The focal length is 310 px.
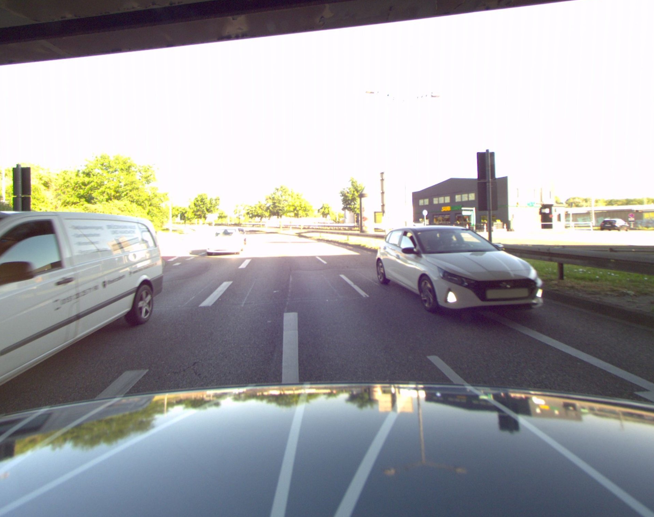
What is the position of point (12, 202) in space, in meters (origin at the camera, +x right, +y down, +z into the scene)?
(-9.94, -1.74, 8.83)

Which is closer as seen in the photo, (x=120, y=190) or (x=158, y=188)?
(x=120, y=190)

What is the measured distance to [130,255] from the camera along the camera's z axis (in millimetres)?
4983

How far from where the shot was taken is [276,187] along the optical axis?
60.3m

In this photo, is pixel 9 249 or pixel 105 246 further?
pixel 105 246

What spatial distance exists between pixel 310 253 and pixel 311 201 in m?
34.5

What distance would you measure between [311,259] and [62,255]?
11973mm

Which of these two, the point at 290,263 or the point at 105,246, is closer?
the point at 105,246

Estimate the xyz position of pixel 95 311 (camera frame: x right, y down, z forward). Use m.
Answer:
(-3.09, 0.68, 3.96)

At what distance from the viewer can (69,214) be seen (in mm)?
38145

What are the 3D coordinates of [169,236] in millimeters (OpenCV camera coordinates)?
(-26337, -3712, 48546)

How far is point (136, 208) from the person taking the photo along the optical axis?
141 feet

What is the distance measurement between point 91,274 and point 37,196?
5261 cm

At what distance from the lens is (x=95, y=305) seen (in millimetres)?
3961

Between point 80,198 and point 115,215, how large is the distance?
58.7ft

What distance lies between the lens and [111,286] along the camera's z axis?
4306 millimetres

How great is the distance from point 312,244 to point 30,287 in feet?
75.5

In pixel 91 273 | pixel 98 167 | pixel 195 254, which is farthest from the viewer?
pixel 98 167

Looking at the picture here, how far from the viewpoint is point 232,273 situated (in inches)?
451

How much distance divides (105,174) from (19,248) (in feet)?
211

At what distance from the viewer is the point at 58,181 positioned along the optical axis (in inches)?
1898

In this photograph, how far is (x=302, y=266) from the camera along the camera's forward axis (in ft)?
42.3

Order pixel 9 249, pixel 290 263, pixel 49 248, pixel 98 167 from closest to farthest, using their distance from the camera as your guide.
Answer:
pixel 9 249 < pixel 49 248 < pixel 290 263 < pixel 98 167
